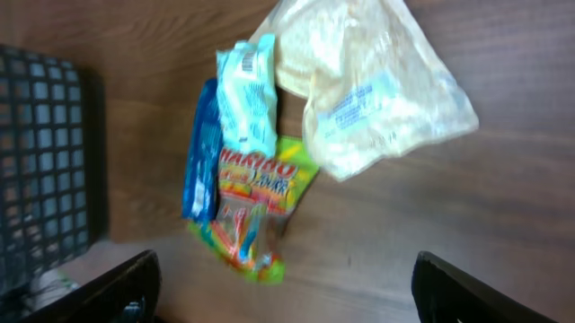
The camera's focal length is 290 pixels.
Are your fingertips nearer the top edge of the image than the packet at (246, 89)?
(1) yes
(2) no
2
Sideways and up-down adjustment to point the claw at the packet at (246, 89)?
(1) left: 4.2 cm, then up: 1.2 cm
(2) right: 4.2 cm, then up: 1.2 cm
1
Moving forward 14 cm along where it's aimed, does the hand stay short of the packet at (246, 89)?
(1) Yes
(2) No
1
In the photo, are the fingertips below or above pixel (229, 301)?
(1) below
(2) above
2
